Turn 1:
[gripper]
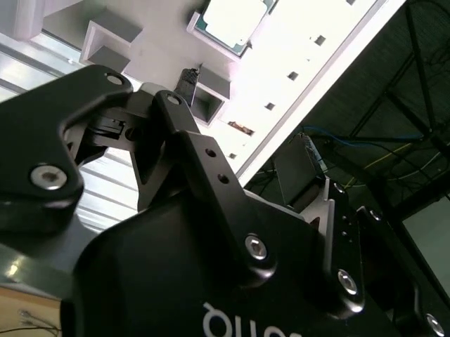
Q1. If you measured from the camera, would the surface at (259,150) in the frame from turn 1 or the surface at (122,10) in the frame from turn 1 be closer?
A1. surface at (122,10) in the frame from turn 1

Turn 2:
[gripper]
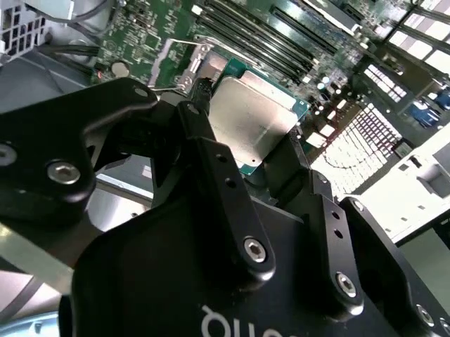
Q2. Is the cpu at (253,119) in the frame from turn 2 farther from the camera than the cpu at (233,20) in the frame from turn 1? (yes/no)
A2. No

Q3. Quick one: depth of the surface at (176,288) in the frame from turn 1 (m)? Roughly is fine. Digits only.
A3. 0.06

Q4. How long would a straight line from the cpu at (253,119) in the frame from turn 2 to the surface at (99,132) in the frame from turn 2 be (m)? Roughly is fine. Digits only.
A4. 0.08

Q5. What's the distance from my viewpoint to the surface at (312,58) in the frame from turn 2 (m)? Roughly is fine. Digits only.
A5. 0.33

